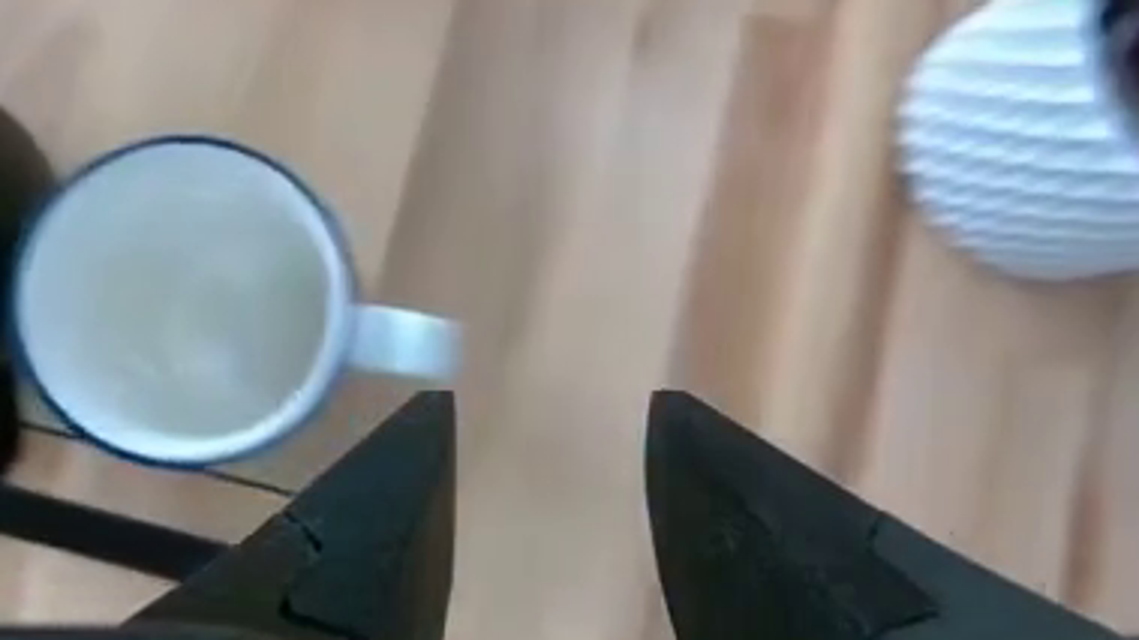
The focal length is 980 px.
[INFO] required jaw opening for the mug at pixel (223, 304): 0.09 m
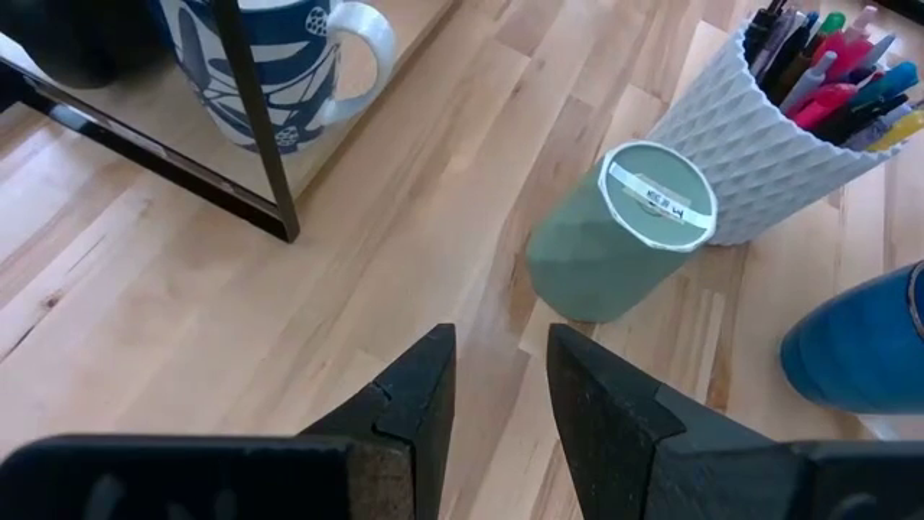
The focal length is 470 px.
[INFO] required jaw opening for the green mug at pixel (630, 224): 0.07 m
